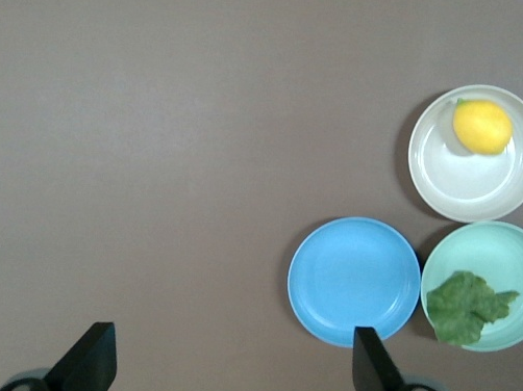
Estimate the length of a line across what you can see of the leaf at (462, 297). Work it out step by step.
Real size ≈ 8.7 cm
Opposite edges: (446, 279), (484, 323)
Size in the image = √((484 - 446)² + (323 - 279)²) = 58 px
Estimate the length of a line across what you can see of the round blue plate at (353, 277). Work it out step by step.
Real size ≈ 19.8 cm
Opposite edges: (290, 296), (418, 265)
Size in the image = √((418 - 290)² + (296 - 265)²) = 132 px
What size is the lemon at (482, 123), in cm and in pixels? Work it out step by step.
Real size ≈ 7.3 cm
Opposite edges: (482, 100), (482, 153)
Size in the image = 153 - 100 = 53 px
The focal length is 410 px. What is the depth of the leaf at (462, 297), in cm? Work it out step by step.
Distance = focal length · real size / size in the image = 410 · 8.7 / 58 = 61.5 cm
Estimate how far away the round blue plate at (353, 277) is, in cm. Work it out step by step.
Distance = focal length · real size / size in the image = 410 · 19.8 / 132 = 61.5 cm
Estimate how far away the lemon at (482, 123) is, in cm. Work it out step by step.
Distance = focal length · real size / size in the image = 410 · 7.3 / 53 = 56.5 cm
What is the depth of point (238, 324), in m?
0.634
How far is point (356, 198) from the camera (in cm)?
61.4
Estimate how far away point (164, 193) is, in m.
0.618
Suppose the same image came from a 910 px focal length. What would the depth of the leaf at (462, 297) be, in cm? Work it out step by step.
Distance = focal length · real size / size in the image = 910 · 8.7 / 58 = 136.5 cm
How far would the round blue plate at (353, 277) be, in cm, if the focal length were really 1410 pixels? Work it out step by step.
Distance = focal length · real size / size in the image = 1410 · 19.8 / 132 = 211.5 cm
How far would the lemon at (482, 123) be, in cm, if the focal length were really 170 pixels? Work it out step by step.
Distance = focal length · real size / size in the image = 170 · 7.3 / 53 = 23.4 cm
